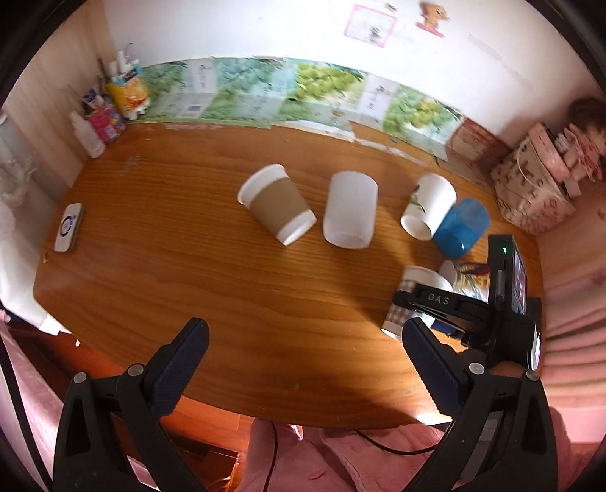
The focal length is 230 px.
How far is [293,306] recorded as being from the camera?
0.924 ft

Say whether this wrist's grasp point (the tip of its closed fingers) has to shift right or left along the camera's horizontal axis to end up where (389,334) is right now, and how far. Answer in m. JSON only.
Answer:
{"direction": "right", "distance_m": 0.104}

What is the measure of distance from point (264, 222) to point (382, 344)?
217 millimetres

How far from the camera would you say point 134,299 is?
0.843 ft

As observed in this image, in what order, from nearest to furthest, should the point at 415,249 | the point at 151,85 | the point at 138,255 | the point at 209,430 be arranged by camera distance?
the point at 138,255 < the point at 415,249 < the point at 151,85 < the point at 209,430

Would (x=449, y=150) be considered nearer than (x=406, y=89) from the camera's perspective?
No

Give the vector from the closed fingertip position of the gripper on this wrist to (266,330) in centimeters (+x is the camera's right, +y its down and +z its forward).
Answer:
(-4.5, 5.9, 13.8)

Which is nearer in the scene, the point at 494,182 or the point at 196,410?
the point at 494,182

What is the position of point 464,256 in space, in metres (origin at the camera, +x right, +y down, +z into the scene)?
(0.279, 0.006, 0.333)

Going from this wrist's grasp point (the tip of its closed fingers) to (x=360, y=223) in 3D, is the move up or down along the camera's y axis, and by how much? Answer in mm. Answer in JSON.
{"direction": "up", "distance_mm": 71}

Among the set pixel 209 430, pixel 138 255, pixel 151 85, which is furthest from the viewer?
pixel 209 430

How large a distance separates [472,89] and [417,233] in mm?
320

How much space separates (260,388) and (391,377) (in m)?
0.169

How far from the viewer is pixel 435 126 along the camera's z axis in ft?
1.255

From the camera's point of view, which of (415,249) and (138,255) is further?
(415,249)

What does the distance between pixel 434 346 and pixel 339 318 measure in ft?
0.683

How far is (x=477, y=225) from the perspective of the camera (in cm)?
29.6

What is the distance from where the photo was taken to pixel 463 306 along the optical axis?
15.0 centimetres

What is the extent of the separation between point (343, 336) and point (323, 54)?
0.457 meters

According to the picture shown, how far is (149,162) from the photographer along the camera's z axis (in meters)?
0.330

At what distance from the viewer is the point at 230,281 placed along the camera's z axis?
11.12 inches

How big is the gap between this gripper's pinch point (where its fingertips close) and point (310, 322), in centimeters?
15.5

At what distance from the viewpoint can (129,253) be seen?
276 millimetres

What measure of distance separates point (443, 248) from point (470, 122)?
0.298m

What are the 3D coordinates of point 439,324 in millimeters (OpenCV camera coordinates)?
(166, 88, 241)

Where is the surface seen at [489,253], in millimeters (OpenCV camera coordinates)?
(168, 0, 161)

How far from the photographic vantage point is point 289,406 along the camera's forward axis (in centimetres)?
24.0
